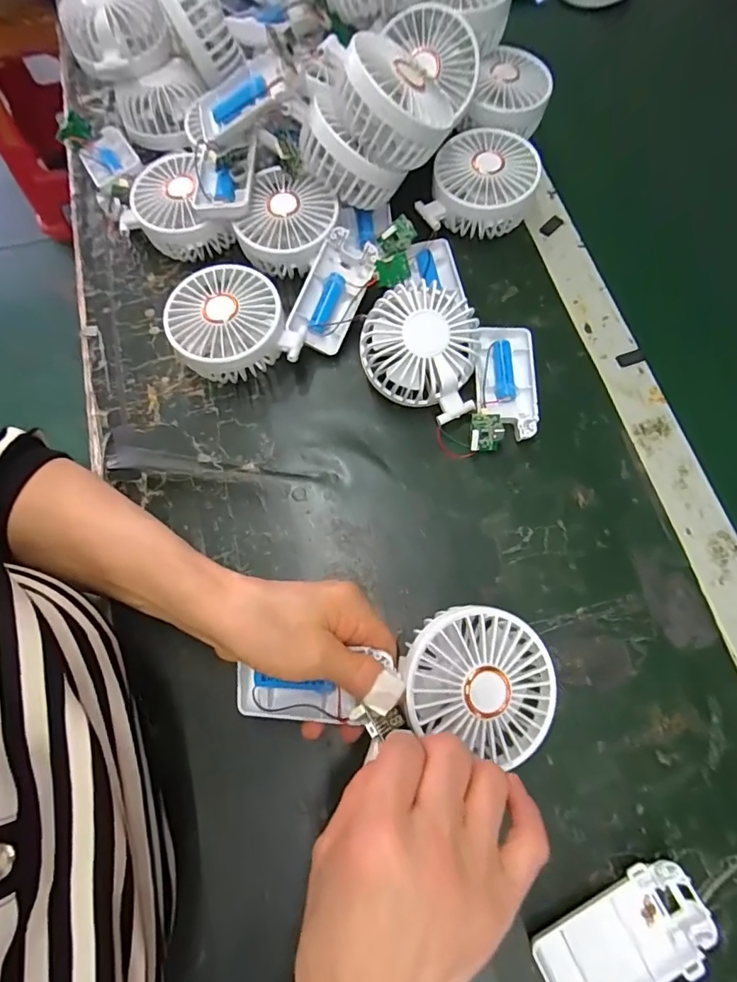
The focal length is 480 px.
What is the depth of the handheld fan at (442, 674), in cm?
27.3
